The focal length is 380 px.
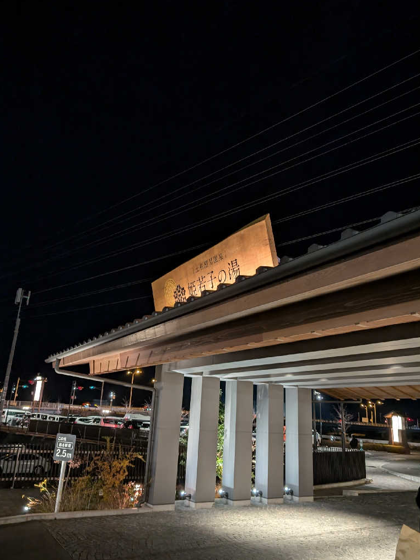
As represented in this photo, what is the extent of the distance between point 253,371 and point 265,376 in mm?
1070

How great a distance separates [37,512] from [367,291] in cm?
917

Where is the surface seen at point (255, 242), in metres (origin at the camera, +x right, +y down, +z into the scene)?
(1.22, -0.99, 10.11)

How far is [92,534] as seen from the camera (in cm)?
743

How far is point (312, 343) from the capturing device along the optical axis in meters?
7.21

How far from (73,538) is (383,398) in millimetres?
12341

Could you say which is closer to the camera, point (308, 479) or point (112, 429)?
point (308, 479)

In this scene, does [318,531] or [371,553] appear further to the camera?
[318,531]

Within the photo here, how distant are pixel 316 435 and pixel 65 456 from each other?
789 inches

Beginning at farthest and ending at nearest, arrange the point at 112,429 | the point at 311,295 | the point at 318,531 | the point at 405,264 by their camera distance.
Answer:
the point at 112,429 > the point at 318,531 > the point at 311,295 > the point at 405,264

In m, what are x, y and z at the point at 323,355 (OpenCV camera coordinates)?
(2.28, 1.52, 7.54)

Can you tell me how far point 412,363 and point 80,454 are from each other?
10.6m

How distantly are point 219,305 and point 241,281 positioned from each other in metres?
0.75

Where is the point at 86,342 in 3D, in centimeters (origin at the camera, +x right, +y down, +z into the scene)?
(-313, 160, 960)

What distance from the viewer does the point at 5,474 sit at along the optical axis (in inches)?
487

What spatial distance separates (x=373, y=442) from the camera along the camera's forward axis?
124ft

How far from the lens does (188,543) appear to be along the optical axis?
24.0 ft

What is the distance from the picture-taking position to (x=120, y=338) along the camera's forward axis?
28.0ft

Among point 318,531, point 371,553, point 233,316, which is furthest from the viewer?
point 318,531

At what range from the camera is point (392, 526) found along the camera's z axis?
9403mm

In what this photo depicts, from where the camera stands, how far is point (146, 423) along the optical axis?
114ft

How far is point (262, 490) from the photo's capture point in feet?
37.4

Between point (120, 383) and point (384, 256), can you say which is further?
point (120, 383)
